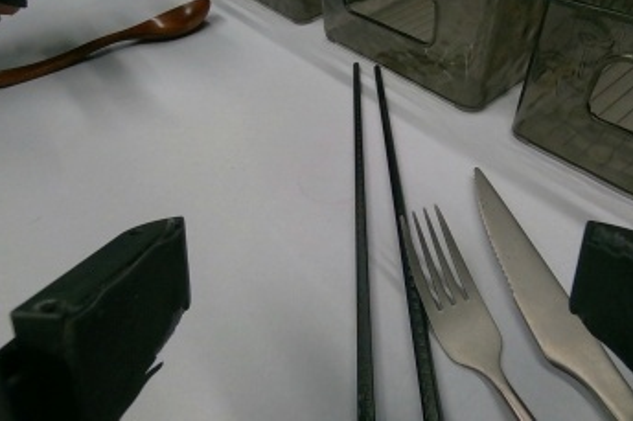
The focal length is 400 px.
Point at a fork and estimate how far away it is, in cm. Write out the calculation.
Pixel: (464, 326)
Opposite edges: (435, 333), (486, 308)
Size in the image = sqrt((486 - 435)^2 + (333 - 308)^2) = 57 px
Real size ≈ 2.3 cm
Distance from the camera = focal length * real size / size in the image = 400 * 2.3 / 57 = 16.1 cm
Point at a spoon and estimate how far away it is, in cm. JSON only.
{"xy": [173, 22], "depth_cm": 33.8}
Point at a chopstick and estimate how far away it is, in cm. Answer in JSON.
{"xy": [418, 320], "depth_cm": 15.4}
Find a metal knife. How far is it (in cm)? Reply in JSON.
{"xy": [569, 346], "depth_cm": 14.2}
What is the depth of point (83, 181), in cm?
23.3
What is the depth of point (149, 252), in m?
0.070
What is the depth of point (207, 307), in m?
0.169
